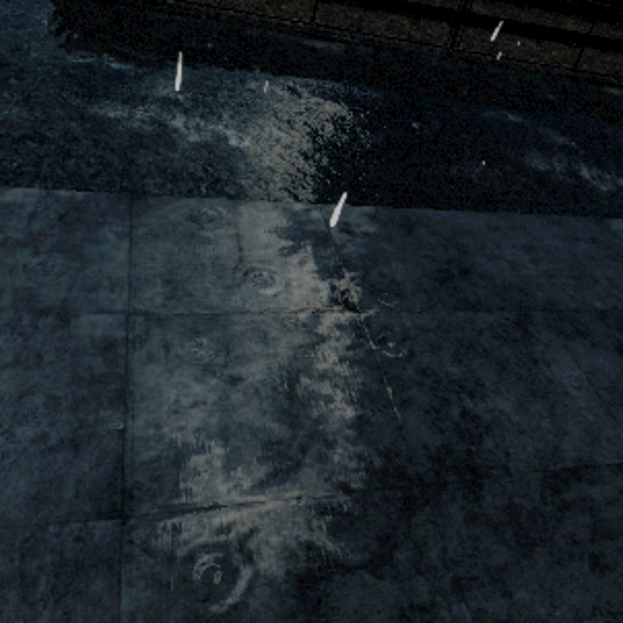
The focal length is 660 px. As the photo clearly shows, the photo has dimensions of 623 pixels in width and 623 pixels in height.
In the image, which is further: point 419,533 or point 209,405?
point 209,405

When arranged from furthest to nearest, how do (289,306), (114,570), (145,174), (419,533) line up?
(145,174) → (289,306) → (419,533) → (114,570)

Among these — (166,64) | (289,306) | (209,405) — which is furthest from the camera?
(166,64)

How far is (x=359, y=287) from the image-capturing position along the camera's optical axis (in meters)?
4.43

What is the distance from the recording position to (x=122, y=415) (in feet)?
11.0

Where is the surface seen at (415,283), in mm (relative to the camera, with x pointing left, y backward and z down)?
(-740, -4586, -219)

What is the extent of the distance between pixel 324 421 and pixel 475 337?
1292 millimetres

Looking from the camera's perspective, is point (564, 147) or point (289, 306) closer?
point (289, 306)

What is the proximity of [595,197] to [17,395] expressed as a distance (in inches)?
245

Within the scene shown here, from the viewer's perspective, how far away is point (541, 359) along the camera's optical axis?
13.9 feet

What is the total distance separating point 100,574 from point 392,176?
15.8 ft

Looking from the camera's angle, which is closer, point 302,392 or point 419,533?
point 419,533

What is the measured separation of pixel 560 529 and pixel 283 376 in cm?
160

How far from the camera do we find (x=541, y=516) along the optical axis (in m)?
3.35

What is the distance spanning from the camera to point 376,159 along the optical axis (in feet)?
22.2

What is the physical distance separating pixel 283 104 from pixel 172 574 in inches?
206

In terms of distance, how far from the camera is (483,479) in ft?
11.3

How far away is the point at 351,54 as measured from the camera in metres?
8.35

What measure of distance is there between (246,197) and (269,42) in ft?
10.9

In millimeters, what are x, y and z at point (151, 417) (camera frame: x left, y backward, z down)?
(760, -3383, 486)

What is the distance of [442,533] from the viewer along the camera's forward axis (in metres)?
3.19

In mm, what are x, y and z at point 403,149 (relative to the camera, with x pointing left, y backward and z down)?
(-1011, -6954, -1789)

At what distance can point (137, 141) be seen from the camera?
6041mm
